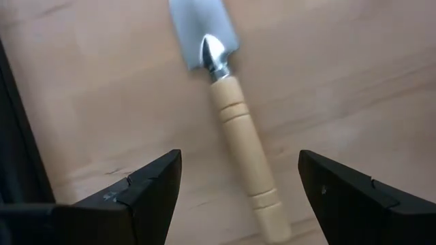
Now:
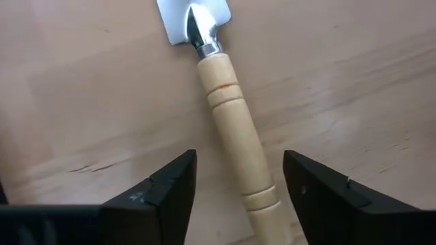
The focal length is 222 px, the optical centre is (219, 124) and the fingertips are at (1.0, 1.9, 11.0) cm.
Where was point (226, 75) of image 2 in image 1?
[235, 95]
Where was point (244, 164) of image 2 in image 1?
[248, 169]
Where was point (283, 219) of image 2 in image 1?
[282, 218]
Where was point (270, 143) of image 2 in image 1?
[273, 151]
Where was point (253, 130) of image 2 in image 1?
[257, 141]
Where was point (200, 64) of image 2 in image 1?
[213, 86]
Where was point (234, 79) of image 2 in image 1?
[242, 98]
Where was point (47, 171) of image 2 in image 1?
[85, 173]
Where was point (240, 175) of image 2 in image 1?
[245, 179]
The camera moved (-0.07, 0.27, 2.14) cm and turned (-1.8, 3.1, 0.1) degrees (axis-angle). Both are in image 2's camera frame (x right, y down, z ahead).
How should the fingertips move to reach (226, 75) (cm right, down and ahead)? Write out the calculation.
Match in image 1: (235, 95)
Lens distortion: small
Corrected for the turn = (235, 95) rotated by (1.8, -3.1, -0.1) degrees = (223, 88)
Parallax in y = 88 − 75 = 13 px
Pixels from centre = 88 − 124 = -36 px
Depth = (focal length × move down − pixels from centre × move ahead) / parallax = (222 × 0.27 − (-36) × 2.14) / 13 = (59.94 − (-77.04)) / 13 = 136.98 / 13 = 10.5 cm
Right of the camera = (x − centre x) × depth / focal length = (226 − 219) × 10.5 / 222 = 0.3 cm
Down from the camera = (y − centre y) × depth / focal length = (75 − 124) × 10.5 / 222 = -2.3 cm
Offset = (right, down, depth) − fingertips = (0.3, -2.3, 10.5) − (1.0, 1.9, 11.0) = (-0.7, -4.2, -0.5) cm
Between the fingers? no
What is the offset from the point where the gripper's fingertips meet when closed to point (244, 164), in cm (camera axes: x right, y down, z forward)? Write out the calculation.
Match in image 1: (248, 169)
Lens distortion: small
Corrected for the turn = (248, 169) rotated by (1.8, -3.1, -0.1) degrees = (236, 162)
Parallax in x = 236 − 244 = -8 px, too small to triangulate
Depth by eye ≈ 10.5 cm
Right of the camera = (x − centre x) × depth / focal length = (244 − 219) × 10.5 / 222 = 1.2 cm
Down from the camera = (y − centre y) × depth / focal length = (164 − 124) × 10.5 / 222 = 1.9 cm
Offset = (right, down, depth) − fingertips = (1.2, 1.9, 10.5) − (1.0, 1.9, 11.0) = (0.2, 0.0, -0.5) cm
Between the fingers? yes
